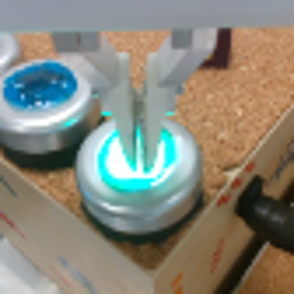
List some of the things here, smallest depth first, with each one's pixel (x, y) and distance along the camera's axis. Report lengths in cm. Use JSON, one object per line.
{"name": "silver button light", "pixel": [120, 197], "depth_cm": 17.5}
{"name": "silver button light", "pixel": [43, 106], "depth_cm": 21.2}
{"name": "black handle", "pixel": [271, 218], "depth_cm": 26.2}
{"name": "dark maroon object", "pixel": [222, 54], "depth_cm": 27.3}

